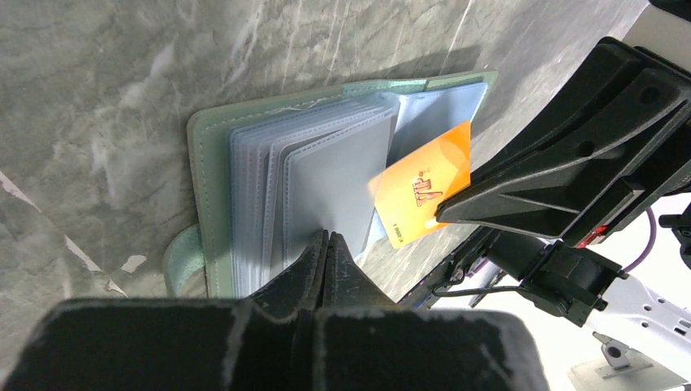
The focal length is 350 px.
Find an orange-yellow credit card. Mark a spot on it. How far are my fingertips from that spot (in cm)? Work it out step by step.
Where the fingertips would meet: pixel (330, 239), depth ≈ 14.9 cm
Orange-yellow credit card: pixel (428, 175), depth ≈ 17.9 cm
Forward = object depth − fingertip depth = 17.9 − 14.9 = 3.0 cm
Right of the fingertips ≈ 4.9 cm
Down from the fingertips ≈ -2.9 cm
Distance = √(forward² + right² + down²) = √(3.0² + 4.9² + (-2.9)²) = 6.4 cm
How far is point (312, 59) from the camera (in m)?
0.12
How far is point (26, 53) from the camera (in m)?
0.07
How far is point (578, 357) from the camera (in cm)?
86.7
